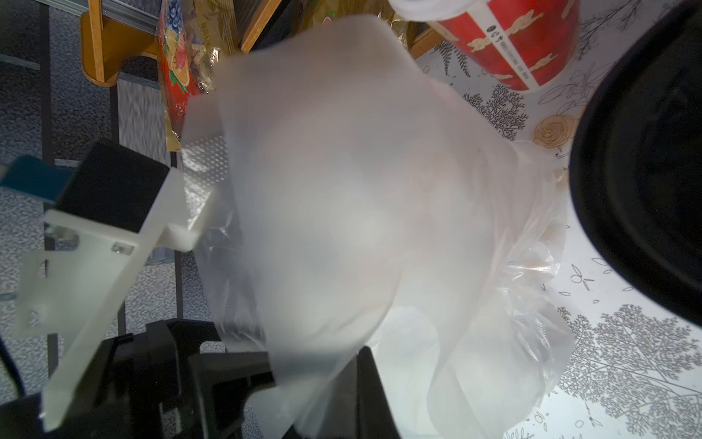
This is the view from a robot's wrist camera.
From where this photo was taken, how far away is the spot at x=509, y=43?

151 mm

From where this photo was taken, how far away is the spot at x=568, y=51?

187 mm

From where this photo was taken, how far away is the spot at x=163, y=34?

360 mm

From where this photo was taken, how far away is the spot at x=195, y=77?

328 mm

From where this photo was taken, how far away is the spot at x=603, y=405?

199 mm

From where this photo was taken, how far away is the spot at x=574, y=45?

189 mm

